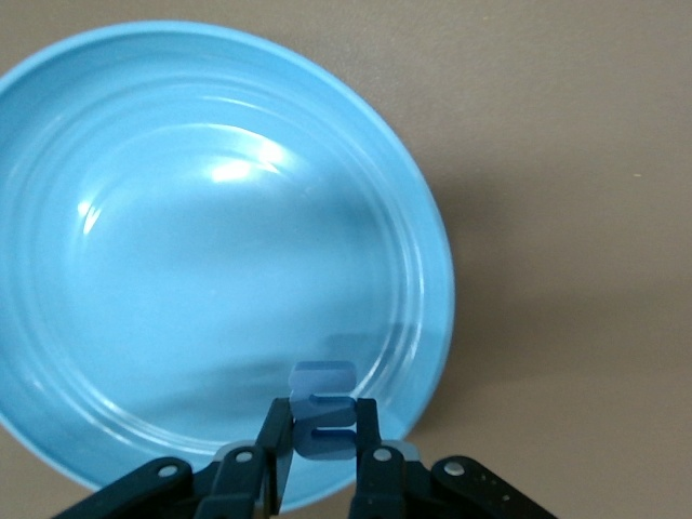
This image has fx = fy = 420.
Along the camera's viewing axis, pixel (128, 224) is 16.8 cm out.
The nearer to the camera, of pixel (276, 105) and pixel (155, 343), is pixel (276, 105).
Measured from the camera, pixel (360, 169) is 15.6 cm away.
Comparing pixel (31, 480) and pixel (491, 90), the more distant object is pixel (31, 480).
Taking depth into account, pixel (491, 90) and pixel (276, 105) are 8.2 cm apart.
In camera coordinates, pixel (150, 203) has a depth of 16.6 cm.
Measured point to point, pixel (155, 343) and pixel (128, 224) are 5.2 cm apart.
